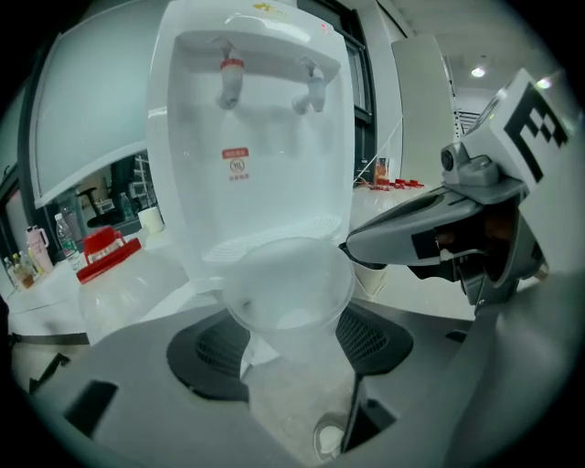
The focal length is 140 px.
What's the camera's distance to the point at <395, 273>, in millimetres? 590
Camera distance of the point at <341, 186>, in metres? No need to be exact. 0.24
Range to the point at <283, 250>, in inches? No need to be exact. 4
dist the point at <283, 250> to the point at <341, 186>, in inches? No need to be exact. 8
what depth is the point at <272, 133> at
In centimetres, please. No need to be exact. 17
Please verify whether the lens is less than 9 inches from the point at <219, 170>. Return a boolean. True
